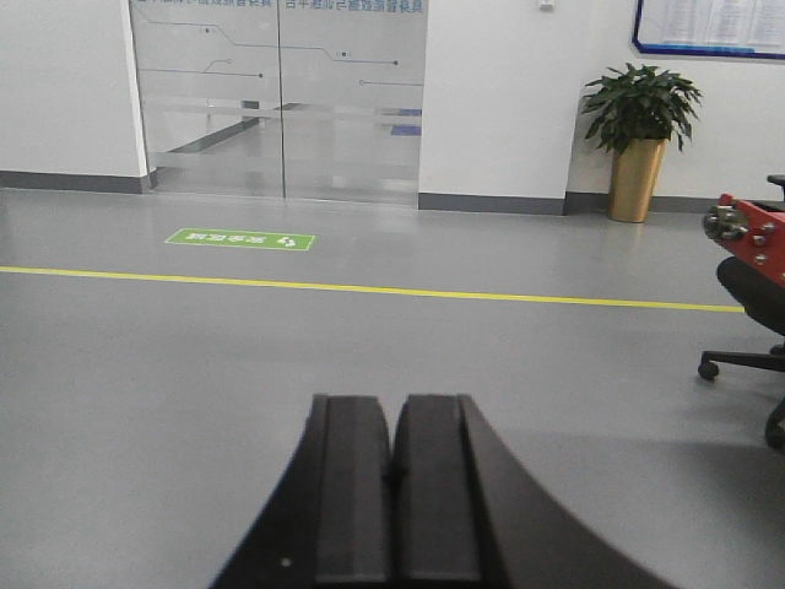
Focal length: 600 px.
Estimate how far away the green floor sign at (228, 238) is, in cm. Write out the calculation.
Actual size ≈ 75.5 cm
Endpoints: (173, 235), (312, 243)
Size in pixels = sqrt((312 - 173)^2 + (243 - 235)^2) = 139 px
Distance from the camera = focal length * actual size / size in pixels = 600 * 75.5 / 139 = 325.9 cm
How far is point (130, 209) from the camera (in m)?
3.716
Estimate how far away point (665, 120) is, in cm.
358.4
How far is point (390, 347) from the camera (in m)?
2.140
